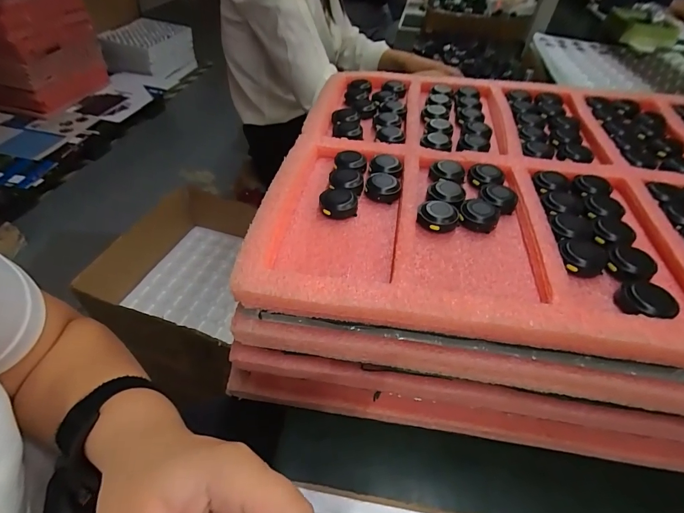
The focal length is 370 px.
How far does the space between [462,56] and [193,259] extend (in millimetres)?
904

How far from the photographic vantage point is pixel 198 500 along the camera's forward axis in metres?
0.161

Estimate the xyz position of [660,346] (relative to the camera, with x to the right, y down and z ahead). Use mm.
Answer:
(173, 49, 199)

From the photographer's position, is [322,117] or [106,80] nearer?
[322,117]

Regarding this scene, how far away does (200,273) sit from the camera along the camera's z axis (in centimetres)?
97.0

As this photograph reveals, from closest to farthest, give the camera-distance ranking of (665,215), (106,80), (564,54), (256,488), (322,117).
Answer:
(256,488) < (665,215) < (322,117) < (564,54) < (106,80)

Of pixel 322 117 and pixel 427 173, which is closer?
pixel 427 173

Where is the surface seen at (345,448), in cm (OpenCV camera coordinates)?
(0.5, 26.5, 50.7)

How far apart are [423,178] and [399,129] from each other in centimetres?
8.2

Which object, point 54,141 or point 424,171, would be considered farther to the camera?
point 54,141

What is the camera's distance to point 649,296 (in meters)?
0.227

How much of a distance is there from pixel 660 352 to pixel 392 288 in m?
0.151

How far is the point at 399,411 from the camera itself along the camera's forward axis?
0.321 m

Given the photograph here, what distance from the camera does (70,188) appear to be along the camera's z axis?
1.731 metres

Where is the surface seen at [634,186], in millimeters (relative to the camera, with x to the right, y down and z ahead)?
(247, -59, 309)

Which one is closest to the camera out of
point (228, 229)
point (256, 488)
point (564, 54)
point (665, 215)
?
point (256, 488)

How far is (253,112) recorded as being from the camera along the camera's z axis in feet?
2.859

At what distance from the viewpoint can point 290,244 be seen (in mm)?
272

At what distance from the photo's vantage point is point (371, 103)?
41.4 centimetres

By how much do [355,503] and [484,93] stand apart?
444 millimetres

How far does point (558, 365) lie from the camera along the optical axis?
22.9 cm

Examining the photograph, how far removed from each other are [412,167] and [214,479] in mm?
267

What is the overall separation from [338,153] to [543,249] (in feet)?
0.625
